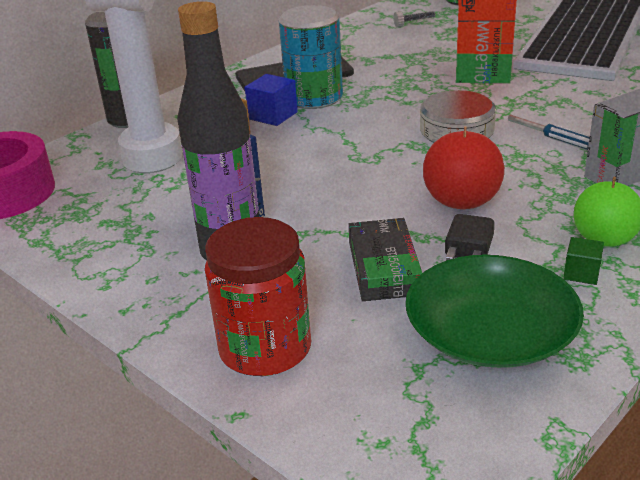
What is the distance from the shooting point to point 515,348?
2.078 ft

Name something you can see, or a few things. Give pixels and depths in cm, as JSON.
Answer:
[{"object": "bottle", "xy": [213, 129], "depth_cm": 67.8}, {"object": "bowl", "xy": [494, 310], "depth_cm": 67.3}]

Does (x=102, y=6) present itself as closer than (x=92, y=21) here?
Yes

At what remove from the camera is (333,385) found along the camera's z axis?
0.617m

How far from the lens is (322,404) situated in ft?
1.972

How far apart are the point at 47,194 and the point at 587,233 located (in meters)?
0.552

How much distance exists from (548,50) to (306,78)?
0.341m

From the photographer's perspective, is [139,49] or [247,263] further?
[139,49]

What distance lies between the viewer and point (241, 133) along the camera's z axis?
69.6 cm

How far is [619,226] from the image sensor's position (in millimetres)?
711

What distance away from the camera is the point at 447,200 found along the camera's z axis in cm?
78.6

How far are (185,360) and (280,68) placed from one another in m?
0.577

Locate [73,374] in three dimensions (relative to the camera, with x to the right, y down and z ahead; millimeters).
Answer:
(-372, 203, 1235)

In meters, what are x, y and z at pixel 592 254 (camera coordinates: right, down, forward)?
(0.229, 0.012, 0.689)

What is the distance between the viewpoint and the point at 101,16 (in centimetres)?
95.3

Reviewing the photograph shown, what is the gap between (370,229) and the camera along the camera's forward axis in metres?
0.747

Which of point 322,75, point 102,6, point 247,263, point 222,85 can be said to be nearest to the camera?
point 247,263

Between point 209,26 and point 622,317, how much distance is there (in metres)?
0.405
